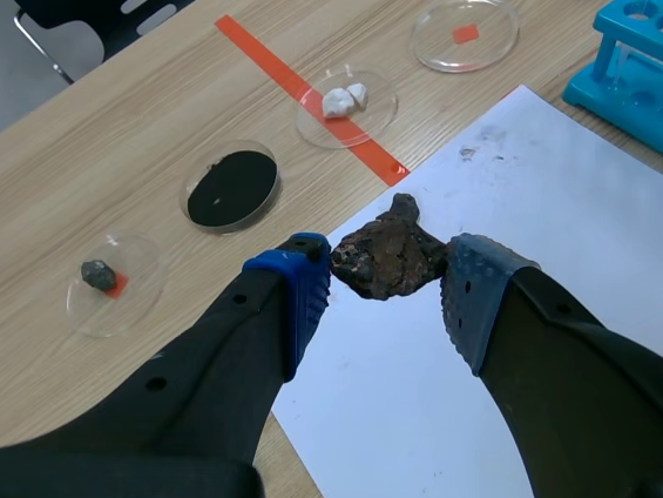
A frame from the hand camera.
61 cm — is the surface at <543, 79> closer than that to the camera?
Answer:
Yes.
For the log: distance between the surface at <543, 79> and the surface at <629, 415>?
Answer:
About 35.5 cm.
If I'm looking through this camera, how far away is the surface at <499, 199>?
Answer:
About 32.4 cm.
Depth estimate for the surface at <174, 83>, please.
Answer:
About 48.1 cm.
